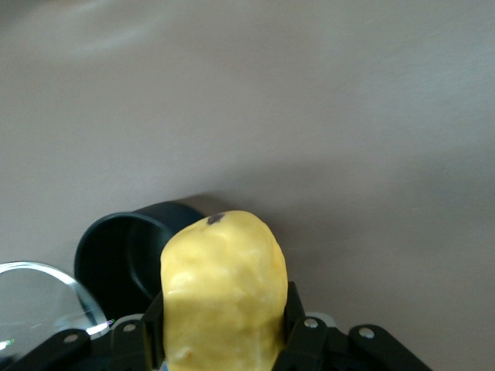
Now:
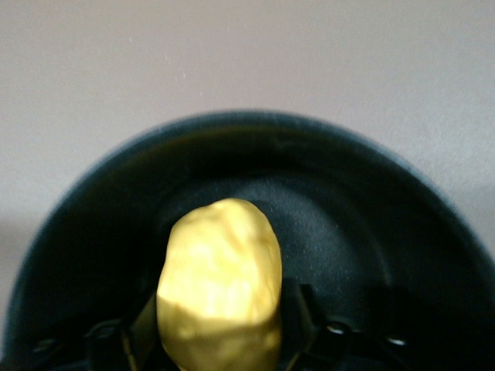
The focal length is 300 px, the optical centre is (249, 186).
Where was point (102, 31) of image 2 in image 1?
[83, 143]
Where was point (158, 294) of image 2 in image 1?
moved
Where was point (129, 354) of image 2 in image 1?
on the gripper
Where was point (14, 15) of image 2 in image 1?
[47, 140]
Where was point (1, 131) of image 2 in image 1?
[57, 196]
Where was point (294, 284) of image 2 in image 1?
on the gripper
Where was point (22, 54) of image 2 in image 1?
[54, 158]
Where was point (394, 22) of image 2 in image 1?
[205, 124]
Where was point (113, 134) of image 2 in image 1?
[100, 193]
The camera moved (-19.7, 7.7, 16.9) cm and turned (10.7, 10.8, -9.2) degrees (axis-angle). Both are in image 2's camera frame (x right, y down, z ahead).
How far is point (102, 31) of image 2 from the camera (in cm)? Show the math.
Match in image 1: (83, 143)
Lens distortion: small
Without the rotation = (83, 143) rotated by (-10.7, -10.8, 9.2) degrees = (10, 164)
Parallax in y = 164 - 31 = 133 px
Pixels from centre = 164 - 186 = -22 px
Depth = (focal length × move down - pixels from centre × move ahead) / parallax = (300 × 7.7 - (-22) × 16.9) / 133 = (2310 - (-371.8)) / 133 = 2681.8 / 133 = 20.2 cm
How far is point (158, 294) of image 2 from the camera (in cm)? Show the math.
Match in image 1: it moved, so can't triangulate
Estimated depth ≈ 13.3 cm
